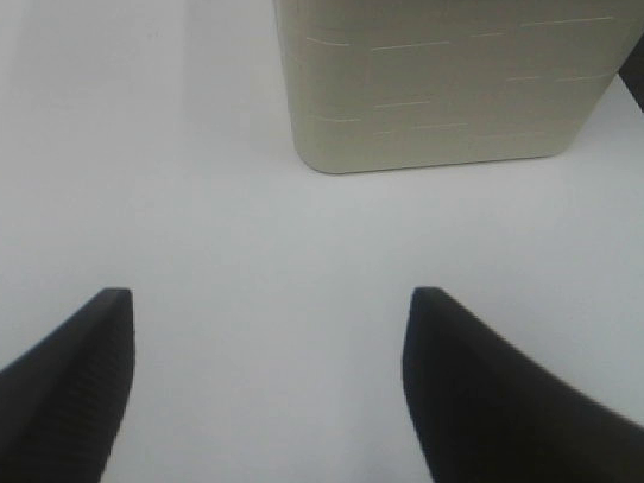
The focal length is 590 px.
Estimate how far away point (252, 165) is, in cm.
45.6
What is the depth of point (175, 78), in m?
0.520
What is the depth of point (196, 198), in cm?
43.9
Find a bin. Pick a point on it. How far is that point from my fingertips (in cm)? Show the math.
Where the fingertips would meet: at (269, 331), depth ~ 12.0 cm
Bin: at (448, 78), depth ~ 36.0 cm
Ahead = object depth - fingertip depth = 36.0 - 12.0 = 24.0 cm
Right of the fingertips ~ 10.8 cm
Down from the fingertips ~ -9.1 cm
Total distance = sqrt(ahead**2 + right**2 + down**2) = sqrt(24.0**2 + 10.8**2 + (-9.1)**2) = 27.8 cm
